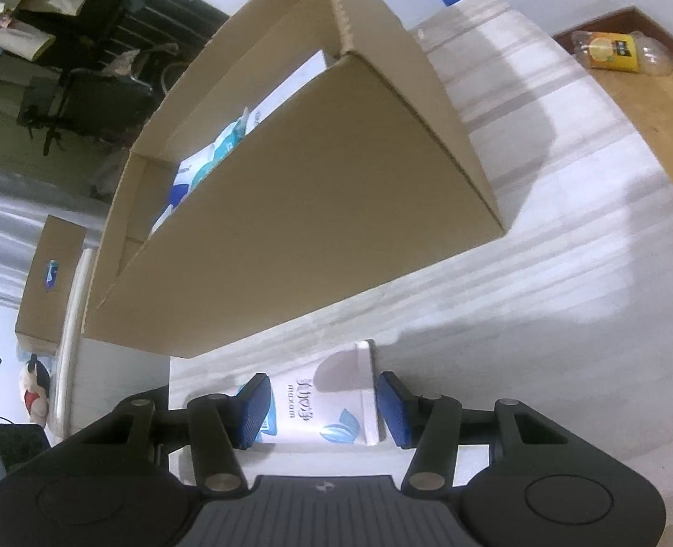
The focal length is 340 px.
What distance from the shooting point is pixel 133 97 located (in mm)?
1179

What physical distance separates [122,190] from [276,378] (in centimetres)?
25.6

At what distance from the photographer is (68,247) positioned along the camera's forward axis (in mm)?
606

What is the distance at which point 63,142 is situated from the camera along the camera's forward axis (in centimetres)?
114.8

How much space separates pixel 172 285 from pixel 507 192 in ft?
0.601

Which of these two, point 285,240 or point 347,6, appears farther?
point 285,240

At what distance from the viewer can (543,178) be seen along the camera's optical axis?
142mm

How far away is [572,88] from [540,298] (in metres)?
0.122

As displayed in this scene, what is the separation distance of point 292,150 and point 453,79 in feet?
0.533

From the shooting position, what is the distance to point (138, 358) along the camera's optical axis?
1.941 ft

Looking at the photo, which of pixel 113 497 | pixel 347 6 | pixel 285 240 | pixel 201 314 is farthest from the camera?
pixel 201 314

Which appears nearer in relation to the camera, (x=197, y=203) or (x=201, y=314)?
(x=197, y=203)

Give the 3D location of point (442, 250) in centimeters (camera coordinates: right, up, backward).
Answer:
(5.1, 1.1, -16.0)

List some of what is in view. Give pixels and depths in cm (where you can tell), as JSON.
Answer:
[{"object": "small carton", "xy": [49, 283], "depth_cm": 56.1}, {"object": "dark chair", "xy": [93, 100]}, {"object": "yellow-labelled bottle", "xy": [618, 50]}]

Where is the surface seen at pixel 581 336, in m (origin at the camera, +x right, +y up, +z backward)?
(0.101, -0.024, -0.114)

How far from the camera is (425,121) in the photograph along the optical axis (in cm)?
9.3

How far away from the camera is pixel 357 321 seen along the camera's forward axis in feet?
0.634

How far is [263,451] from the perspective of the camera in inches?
8.51
